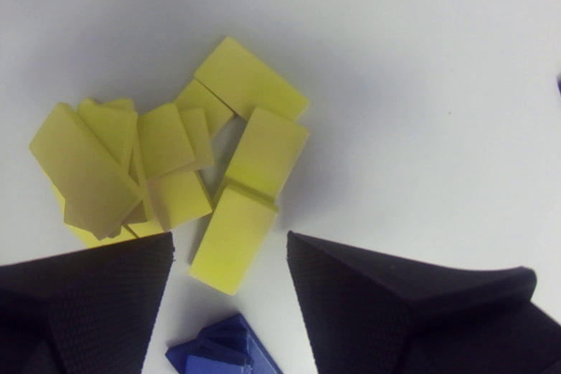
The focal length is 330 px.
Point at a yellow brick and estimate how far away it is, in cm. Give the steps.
Location: (238, 78)
Edge pixels: (211, 54), (286, 118)
Size in the image = √((286 - 211)² + (118 - 54)²) = 99 px
Physical size ≈ 3.8 cm
Depth = focal length · physical size / size in the image = 330 · 3.8 / 99 = 12.7 cm
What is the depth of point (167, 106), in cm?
11.8
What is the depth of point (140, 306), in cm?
9.9
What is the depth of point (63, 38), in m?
0.139
